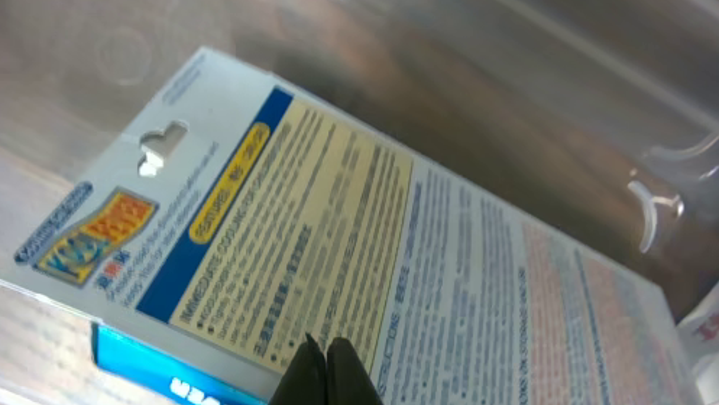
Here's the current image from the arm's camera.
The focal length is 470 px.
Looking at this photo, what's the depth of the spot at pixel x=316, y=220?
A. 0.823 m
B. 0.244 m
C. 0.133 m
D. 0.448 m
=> C.
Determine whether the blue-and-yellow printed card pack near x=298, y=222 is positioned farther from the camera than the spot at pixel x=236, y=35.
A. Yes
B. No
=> B.
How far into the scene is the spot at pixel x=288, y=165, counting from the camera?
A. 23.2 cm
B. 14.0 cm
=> B.
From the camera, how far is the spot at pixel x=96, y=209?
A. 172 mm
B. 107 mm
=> B.
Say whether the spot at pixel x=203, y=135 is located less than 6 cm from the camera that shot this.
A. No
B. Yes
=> A.
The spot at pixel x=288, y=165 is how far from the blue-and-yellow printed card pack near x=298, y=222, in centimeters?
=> 2.0 cm
